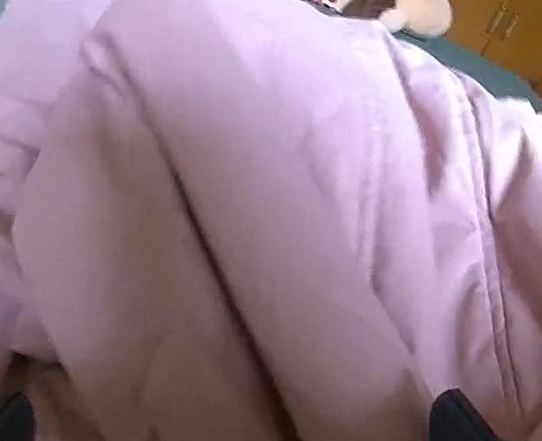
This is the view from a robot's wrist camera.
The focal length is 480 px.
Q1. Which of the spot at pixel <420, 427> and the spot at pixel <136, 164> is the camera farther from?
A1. the spot at pixel <136, 164>

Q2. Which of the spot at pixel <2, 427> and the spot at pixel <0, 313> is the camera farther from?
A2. the spot at pixel <0, 313>

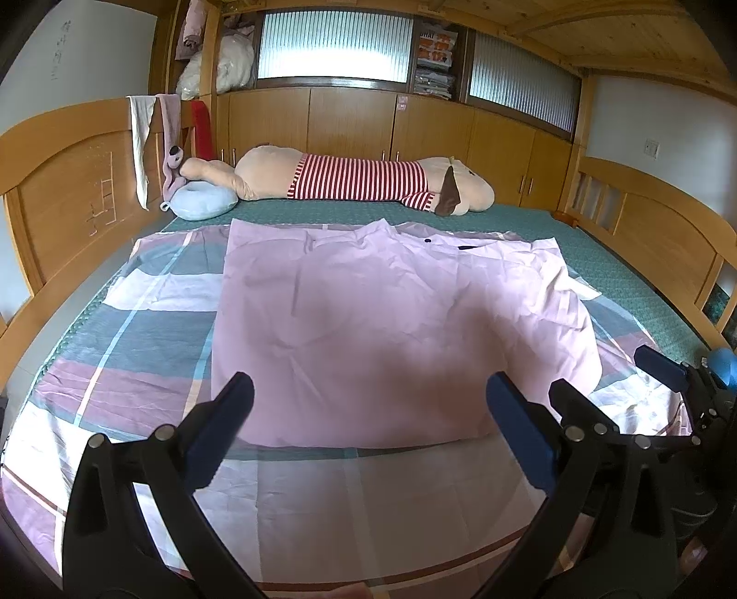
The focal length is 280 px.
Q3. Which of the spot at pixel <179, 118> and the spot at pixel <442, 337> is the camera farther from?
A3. the spot at pixel <179, 118>

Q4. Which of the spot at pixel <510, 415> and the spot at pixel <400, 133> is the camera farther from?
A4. the spot at pixel <400, 133>

